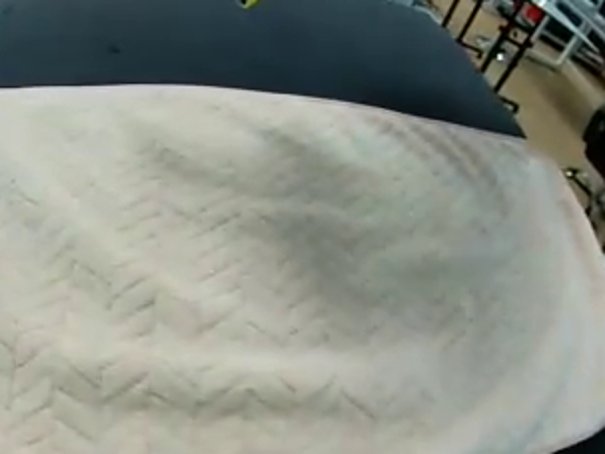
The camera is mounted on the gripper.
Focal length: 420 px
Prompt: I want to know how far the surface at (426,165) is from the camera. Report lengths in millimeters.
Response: Approximately 370 mm.

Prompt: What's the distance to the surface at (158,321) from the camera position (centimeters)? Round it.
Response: Approximately 22 cm.

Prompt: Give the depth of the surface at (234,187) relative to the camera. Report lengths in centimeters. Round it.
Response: Approximately 29 cm.

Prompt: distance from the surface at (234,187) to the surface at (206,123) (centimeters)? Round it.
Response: Approximately 7 cm.

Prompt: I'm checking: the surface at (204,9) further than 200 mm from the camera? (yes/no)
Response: Yes.

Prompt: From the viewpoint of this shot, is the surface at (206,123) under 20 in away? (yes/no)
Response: Yes.

